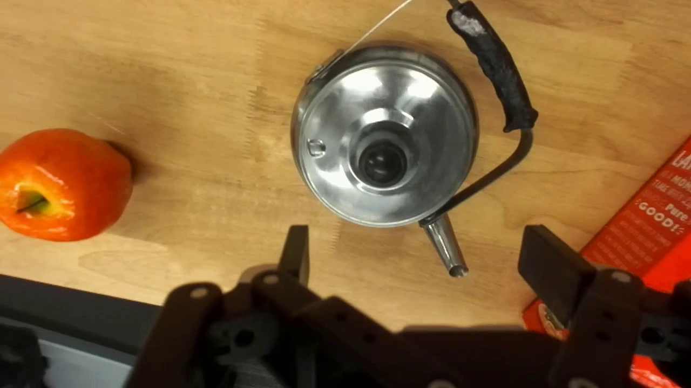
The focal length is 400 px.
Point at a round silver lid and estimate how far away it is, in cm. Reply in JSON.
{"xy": [387, 138], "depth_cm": 20.8}
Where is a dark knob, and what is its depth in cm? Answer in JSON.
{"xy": [382, 165], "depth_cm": 20.8}
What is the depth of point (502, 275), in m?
0.337
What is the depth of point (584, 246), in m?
0.319
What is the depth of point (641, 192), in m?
0.295
